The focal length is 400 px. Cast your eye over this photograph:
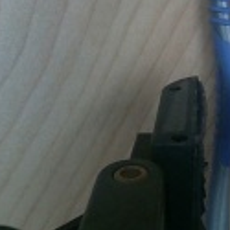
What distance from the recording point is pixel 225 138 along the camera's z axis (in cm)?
10.7

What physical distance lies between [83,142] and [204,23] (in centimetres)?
5.3

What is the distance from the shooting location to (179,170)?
76 mm

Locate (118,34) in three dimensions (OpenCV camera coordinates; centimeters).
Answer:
(0.2, -2.5, 12.3)

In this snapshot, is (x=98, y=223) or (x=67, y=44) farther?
(x=67, y=44)

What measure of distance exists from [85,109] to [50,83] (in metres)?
0.01

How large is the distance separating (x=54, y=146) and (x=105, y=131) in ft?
0.06

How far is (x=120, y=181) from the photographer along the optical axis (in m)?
0.07

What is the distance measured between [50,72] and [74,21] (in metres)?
0.02

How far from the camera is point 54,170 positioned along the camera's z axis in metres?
0.13

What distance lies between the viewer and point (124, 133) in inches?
5.03

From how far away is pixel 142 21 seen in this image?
121 millimetres

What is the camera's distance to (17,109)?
13.2 centimetres

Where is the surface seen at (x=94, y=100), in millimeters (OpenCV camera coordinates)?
(-6, -5, 128)

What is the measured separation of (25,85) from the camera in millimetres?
130

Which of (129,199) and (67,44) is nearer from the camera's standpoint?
(129,199)

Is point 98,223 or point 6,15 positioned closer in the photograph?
point 98,223

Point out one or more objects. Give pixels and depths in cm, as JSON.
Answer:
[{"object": "toothbrush", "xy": [229, 76], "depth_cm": 10.3}]
